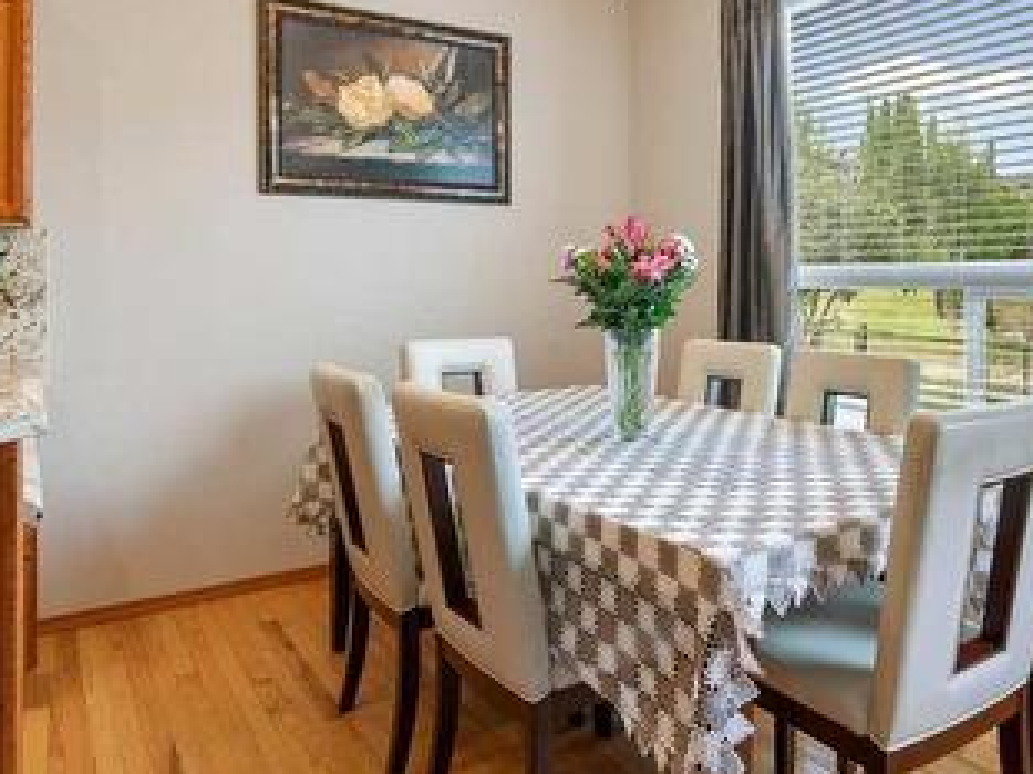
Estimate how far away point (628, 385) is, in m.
2.156
